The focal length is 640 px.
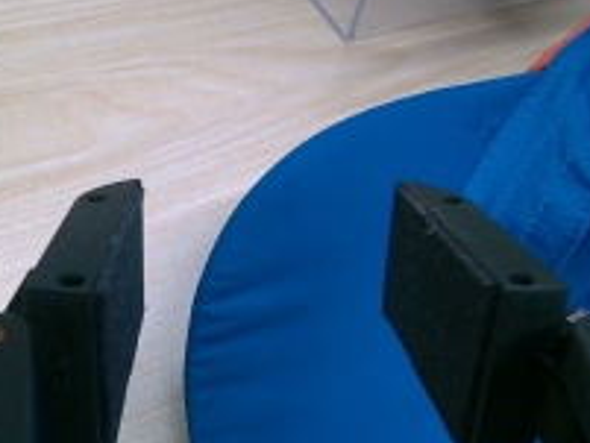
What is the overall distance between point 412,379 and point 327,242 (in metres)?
0.04

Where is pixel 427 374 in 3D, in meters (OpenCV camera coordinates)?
(0.019, 0.023, 0.097)

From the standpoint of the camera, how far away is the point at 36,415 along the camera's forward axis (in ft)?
0.20

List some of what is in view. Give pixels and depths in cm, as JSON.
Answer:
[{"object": "blue brim", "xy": [339, 441], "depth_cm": 14.6}]

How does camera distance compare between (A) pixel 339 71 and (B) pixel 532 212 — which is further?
(A) pixel 339 71

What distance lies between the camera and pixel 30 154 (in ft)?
0.60

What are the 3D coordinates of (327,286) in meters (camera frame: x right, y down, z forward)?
(0.007, 0.015, 0.152)

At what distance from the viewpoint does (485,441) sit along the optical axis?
86 mm

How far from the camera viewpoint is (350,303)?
0.15 metres

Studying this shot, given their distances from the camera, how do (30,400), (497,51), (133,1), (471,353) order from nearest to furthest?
(30,400)
(471,353)
(133,1)
(497,51)

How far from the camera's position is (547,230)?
0.555ft

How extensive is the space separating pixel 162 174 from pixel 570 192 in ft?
0.37

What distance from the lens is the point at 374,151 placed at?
0.16m

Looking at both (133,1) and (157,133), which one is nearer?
(157,133)

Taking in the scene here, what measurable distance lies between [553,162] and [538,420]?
0.342 feet

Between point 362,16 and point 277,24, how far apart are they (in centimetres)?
3.2

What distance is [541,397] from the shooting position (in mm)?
82

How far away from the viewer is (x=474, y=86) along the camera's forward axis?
17.0 cm
